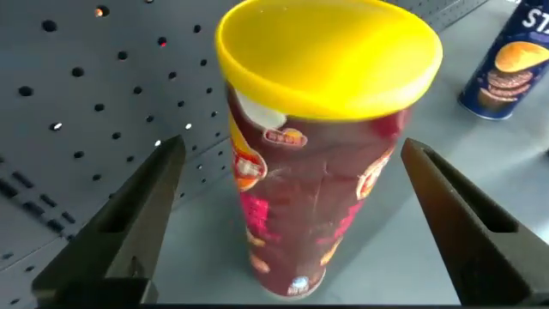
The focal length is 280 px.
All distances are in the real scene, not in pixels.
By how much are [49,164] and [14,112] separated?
0.133 ft

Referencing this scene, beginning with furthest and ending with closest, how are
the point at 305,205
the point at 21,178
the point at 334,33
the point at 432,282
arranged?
the point at 432,282 > the point at 21,178 > the point at 305,205 > the point at 334,33

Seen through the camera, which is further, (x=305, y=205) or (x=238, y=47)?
(x=305, y=205)

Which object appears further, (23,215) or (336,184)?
(23,215)

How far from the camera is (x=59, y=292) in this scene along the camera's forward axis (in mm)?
60

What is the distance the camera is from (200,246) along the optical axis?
10.38 inches

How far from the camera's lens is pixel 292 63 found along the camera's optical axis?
84 millimetres

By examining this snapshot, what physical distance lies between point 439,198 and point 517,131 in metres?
0.361

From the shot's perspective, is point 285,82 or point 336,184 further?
point 336,184

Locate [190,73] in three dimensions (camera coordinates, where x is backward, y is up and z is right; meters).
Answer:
(-0.213, 0.065, -0.064)

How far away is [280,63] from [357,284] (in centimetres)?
21.5

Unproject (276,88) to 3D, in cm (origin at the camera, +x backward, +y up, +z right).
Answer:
(-7.8, 2.0, 0.0)

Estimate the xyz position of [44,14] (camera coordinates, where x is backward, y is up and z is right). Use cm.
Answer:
(-14.2, 7.4, -11.7)

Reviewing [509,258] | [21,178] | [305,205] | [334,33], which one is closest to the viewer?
[509,258]

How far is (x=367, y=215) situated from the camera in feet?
0.909

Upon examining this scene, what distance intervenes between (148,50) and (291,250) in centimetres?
15.5

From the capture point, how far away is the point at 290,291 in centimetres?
21.4

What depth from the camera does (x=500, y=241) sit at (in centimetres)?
7.4

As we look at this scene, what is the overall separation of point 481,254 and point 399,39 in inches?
2.68

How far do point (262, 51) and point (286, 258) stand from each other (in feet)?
0.397

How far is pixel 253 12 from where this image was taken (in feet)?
0.338

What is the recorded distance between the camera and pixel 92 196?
0.216 meters

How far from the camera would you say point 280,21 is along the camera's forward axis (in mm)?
99
